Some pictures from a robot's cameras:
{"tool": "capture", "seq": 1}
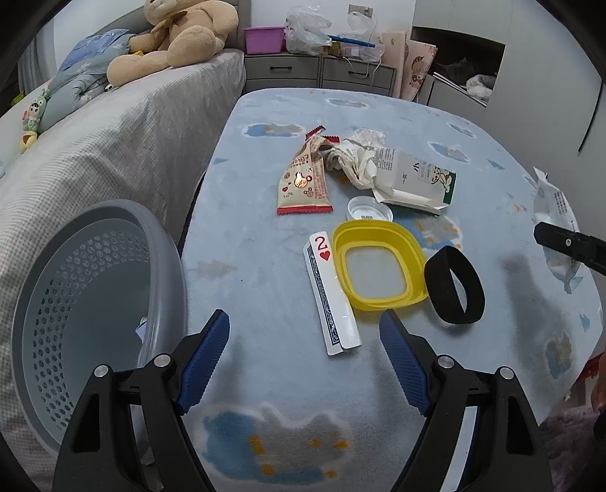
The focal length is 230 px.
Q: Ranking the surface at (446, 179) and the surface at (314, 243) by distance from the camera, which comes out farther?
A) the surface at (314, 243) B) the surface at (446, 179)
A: B
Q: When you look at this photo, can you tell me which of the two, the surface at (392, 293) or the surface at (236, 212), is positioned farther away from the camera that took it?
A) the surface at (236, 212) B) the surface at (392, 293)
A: A
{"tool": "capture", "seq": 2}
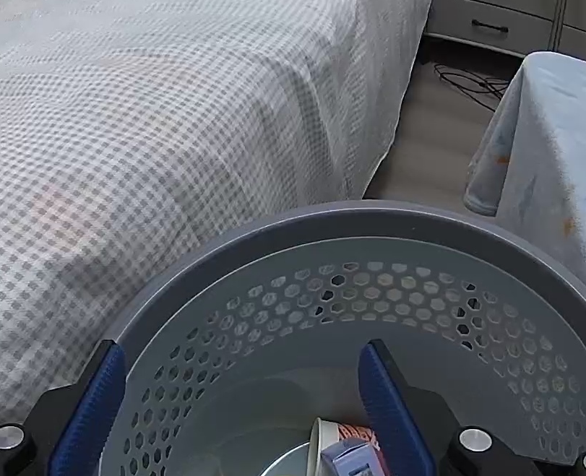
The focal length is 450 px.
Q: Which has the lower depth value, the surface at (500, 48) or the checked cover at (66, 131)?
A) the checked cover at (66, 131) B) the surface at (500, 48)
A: A
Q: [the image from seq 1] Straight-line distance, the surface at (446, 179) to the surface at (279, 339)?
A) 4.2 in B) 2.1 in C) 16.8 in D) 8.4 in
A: D
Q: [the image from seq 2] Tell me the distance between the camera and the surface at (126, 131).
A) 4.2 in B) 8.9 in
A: B
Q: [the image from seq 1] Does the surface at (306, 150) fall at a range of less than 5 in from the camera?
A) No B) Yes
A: A
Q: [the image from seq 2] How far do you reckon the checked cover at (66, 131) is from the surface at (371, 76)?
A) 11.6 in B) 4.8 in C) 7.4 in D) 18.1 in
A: D
